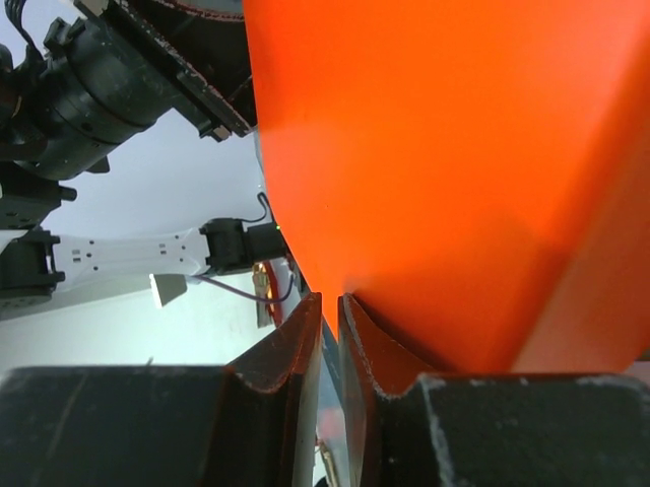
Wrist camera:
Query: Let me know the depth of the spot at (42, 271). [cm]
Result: 46.3 centimetres
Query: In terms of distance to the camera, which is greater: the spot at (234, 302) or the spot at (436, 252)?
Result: the spot at (234, 302)
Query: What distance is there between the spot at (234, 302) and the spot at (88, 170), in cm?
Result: 253.6 centimetres
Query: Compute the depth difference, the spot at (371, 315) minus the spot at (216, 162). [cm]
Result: -74.5 centimetres
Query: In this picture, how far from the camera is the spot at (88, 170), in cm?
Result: 27.2 centimetres
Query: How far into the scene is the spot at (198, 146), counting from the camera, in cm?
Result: 82.6 centimetres
